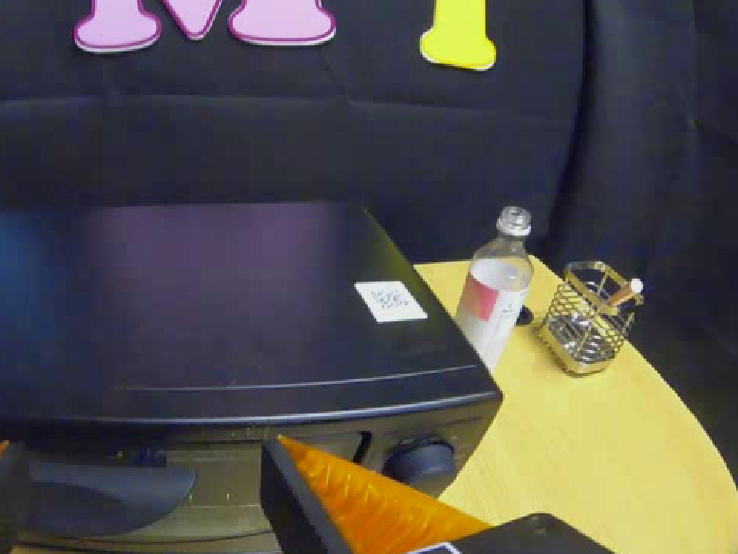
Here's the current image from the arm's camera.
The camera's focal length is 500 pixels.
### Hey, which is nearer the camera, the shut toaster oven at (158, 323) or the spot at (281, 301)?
shut toaster oven at (158, 323)

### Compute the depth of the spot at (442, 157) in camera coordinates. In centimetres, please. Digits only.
86.5

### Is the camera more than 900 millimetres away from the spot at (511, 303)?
No.

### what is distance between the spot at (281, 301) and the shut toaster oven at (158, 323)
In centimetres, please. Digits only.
6.5

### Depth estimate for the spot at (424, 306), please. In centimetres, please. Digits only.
27.6

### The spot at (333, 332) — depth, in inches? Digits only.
9.5

